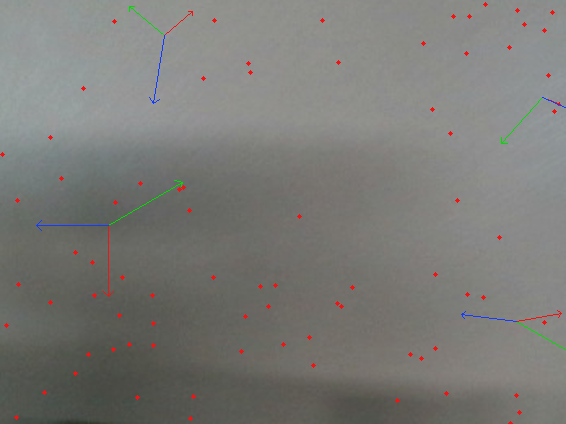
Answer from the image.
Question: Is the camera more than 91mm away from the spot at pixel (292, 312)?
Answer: Yes

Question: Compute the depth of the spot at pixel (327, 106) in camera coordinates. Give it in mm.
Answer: 204mm

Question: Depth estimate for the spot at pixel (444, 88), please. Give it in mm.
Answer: 196mm

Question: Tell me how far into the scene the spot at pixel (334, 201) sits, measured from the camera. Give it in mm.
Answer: 206mm

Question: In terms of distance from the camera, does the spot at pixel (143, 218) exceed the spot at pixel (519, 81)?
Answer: Yes

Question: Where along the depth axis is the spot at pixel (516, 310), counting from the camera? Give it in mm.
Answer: 198mm

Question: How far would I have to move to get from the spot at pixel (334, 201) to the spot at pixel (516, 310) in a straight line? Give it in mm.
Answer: 70mm

